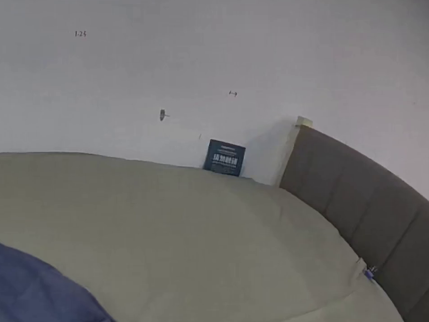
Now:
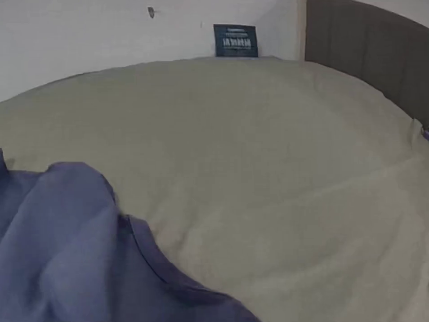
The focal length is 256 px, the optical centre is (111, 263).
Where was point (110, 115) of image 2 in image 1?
[105, 219]
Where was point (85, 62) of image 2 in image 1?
[89, 141]
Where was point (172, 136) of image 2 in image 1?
[153, 259]
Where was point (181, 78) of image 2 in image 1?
[169, 190]
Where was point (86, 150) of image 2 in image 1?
[82, 252]
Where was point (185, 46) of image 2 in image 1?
[181, 152]
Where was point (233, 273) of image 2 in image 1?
out of view
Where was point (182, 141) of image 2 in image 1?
[161, 266]
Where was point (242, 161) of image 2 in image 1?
[203, 295]
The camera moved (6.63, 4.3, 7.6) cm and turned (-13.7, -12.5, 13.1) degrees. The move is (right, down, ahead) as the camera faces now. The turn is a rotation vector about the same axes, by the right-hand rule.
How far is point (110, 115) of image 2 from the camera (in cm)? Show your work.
In image 1: (105, 219)
Lens distortion: too large to triangulate
Estimated depth ≈ 41.6 cm
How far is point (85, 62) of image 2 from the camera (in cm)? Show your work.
In image 1: (89, 141)
Lens distortion: too large to triangulate
Estimated depth ≈ 73.6 cm
